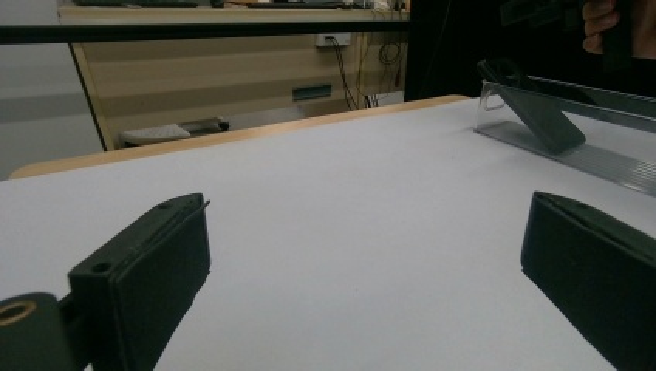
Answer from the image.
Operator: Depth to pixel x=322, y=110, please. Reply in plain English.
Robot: From where the picture was taken, pixel x=322, y=110 is about 174 cm away.
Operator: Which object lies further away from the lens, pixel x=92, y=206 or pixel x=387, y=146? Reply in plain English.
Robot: Comparing how far pixel x=92, y=206 and pixel x=387, y=146 are from the camera, the farther is pixel x=387, y=146.
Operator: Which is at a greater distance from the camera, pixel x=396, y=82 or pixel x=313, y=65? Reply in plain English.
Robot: Between pixel x=396, y=82 and pixel x=313, y=65, the more distant from the lens is pixel x=396, y=82.
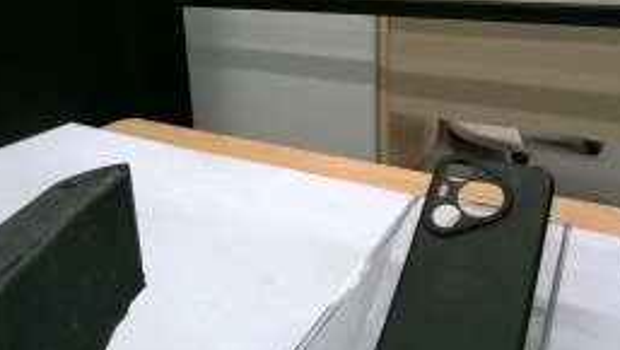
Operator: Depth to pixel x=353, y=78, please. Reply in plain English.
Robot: From where the picture was taken, pixel x=353, y=78 is about 166 cm away.
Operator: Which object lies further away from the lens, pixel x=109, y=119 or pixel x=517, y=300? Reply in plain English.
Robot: Comparing how far pixel x=109, y=119 and pixel x=517, y=300 are from the camera, the farther is pixel x=109, y=119.
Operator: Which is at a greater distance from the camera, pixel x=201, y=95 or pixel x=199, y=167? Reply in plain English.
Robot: Between pixel x=201, y=95 and pixel x=199, y=167, the more distant from the lens is pixel x=201, y=95.
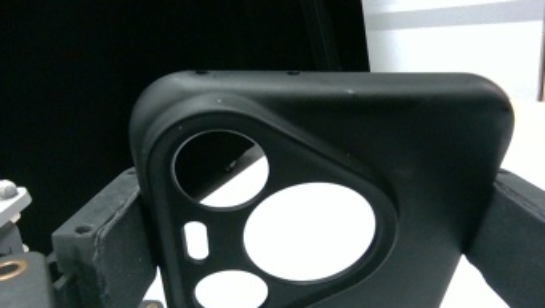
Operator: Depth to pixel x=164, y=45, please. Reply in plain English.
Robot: From where the picture was taken, pixel x=164, y=45 is about 122 cm away.
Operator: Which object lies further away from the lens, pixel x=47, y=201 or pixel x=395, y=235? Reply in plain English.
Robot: Comparing how far pixel x=47, y=201 and pixel x=395, y=235 are from the camera, the farther is pixel x=47, y=201.
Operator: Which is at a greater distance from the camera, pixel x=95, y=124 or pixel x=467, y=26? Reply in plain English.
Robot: Between pixel x=95, y=124 and pixel x=467, y=26, the more distant from the lens is pixel x=467, y=26.
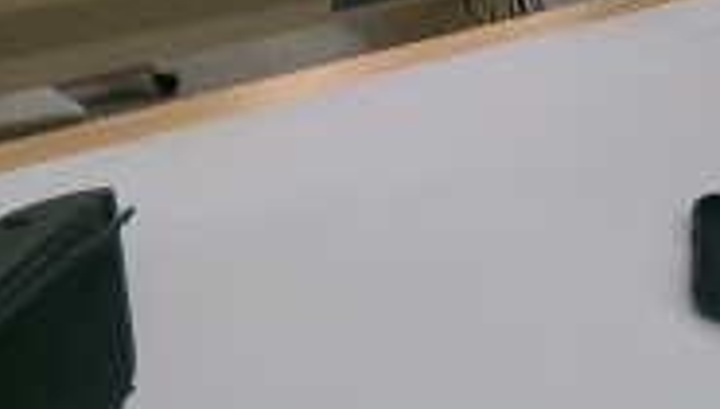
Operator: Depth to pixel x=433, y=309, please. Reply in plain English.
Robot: From where the picture was taken, pixel x=433, y=309 is about 30 cm away.
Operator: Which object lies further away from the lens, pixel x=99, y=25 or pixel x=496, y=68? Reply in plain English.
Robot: Comparing how far pixel x=99, y=25 and pixel x=496, y=68 are from the camera, the farther is pixel x=99, y=25.
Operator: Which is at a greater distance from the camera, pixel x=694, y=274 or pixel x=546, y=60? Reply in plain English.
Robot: Between pixel x=694, y=274 and pixel x=546, y=60, the more distant from the lens is pixel x=546, y=60.
